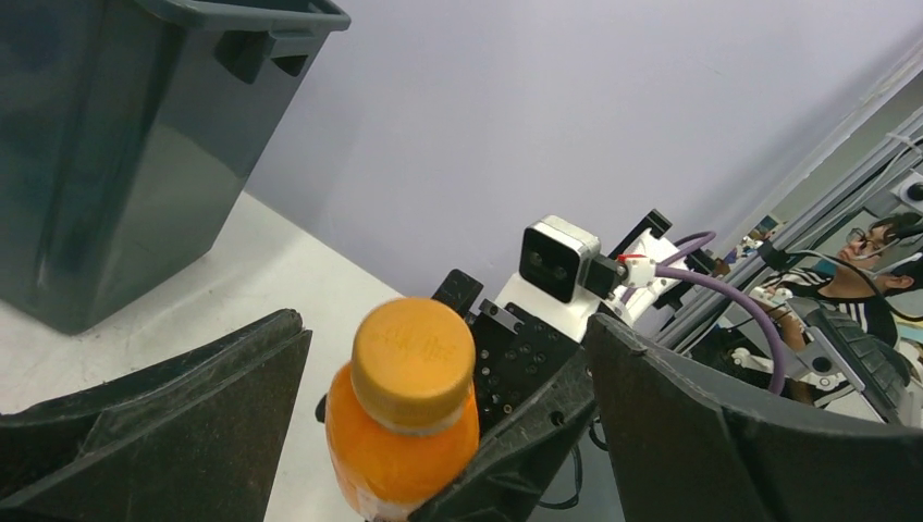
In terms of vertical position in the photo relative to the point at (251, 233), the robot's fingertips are further down.
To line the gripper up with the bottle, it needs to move 1.2 cm left.
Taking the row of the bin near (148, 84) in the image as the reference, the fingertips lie below it.
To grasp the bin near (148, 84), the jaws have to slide left.
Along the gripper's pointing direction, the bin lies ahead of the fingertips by 19.2 cm.
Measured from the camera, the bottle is 14.2 cm away.
